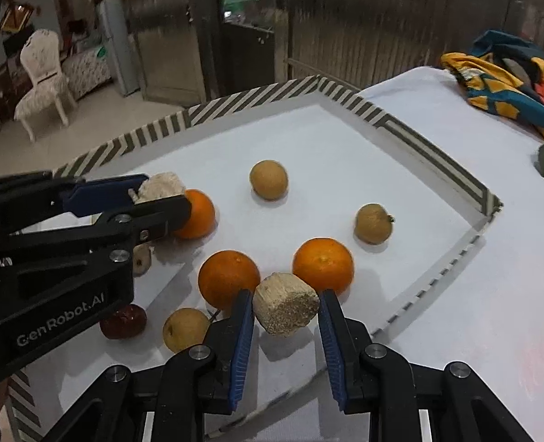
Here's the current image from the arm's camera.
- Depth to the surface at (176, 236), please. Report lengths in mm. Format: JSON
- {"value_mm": 183}
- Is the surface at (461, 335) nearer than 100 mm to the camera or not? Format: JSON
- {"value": false}
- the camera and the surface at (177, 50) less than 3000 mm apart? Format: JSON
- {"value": true}
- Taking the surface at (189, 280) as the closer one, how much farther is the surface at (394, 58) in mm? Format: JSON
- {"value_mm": 469}
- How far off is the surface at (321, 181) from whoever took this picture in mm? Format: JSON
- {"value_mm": 214}
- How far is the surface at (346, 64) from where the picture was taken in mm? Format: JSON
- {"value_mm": 788}
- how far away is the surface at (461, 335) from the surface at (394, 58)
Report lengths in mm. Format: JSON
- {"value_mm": 758}
